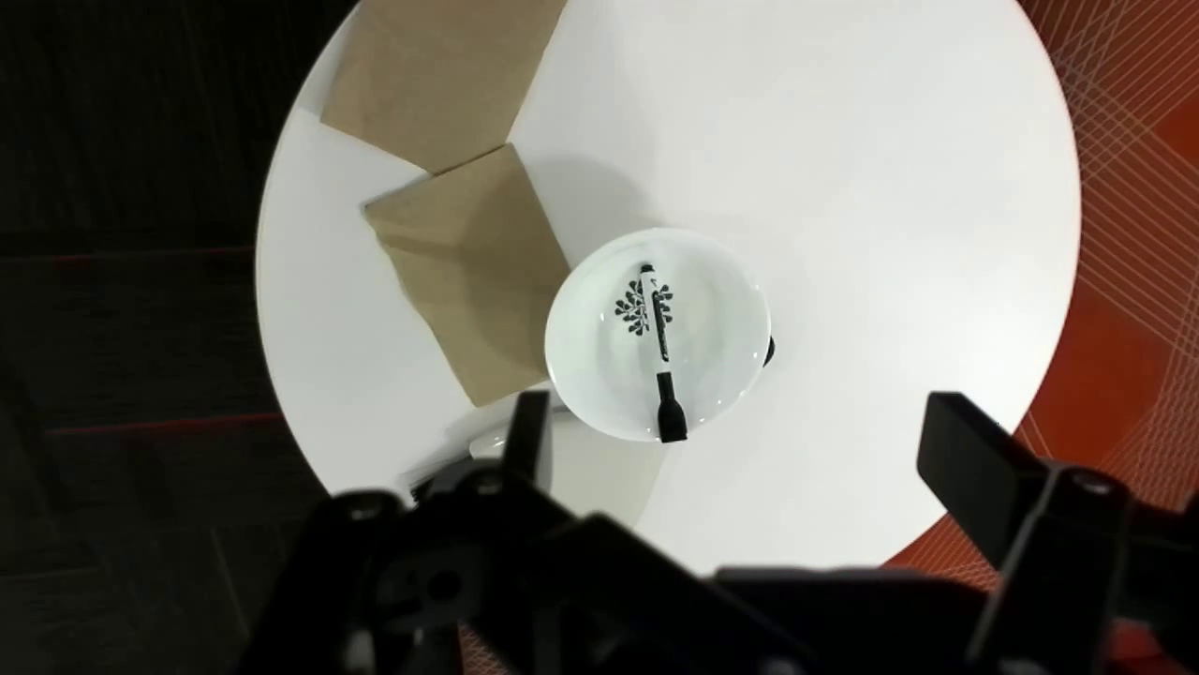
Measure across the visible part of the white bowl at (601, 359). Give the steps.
Actual size ≈ 14.1 cm
Edge pixels: (561, 399), (747, 272)
Size in pixels = √((747 − 561)² + (399 − 272)²) = 225 px
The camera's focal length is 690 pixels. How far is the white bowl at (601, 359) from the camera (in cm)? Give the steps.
Distance = focal length × actual size / size in pixels = 690 × 14.1 / 225 = 43.2 cm
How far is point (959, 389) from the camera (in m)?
0.57
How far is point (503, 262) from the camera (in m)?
0.46
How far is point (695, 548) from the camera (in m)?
0.60
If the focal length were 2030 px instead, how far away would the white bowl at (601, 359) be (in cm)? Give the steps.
Distance = focal length × actual size / size in pixels = 2030 × 14.1 / 225 = 127.2 cm
